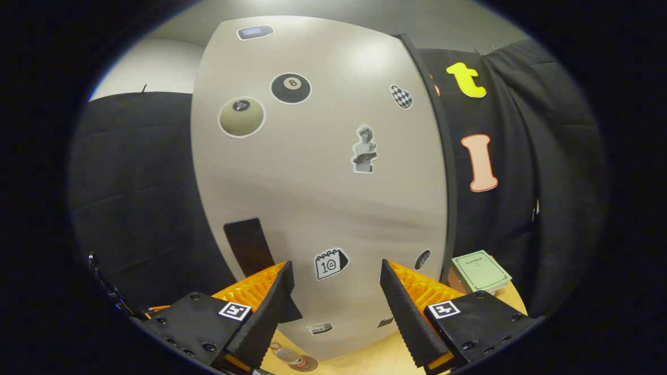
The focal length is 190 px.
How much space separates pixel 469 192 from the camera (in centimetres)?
68.9

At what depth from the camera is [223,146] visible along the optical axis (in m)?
0.142

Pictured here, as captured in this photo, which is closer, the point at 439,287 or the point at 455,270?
the point at 439,287

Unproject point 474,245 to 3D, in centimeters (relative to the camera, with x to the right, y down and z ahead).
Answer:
(75.4, 34.7, 70.1)

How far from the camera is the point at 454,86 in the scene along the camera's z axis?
0.633 m

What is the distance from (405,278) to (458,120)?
0.896 m

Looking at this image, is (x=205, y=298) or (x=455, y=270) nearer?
(x=205, y=298)

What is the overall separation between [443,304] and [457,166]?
0.836m

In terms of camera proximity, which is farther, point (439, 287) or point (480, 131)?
point (480, 131)

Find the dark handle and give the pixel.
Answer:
(248, 245)

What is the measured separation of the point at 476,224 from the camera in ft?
2.269

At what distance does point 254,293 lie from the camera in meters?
0.086

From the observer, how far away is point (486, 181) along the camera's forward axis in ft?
2.159

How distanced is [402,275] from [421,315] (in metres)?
0.051

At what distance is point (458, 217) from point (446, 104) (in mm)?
626

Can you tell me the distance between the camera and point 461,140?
67.2cm

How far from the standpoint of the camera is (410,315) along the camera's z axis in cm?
6.6

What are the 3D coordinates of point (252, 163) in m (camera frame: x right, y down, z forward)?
(-0.076, -0.026, 0.158)
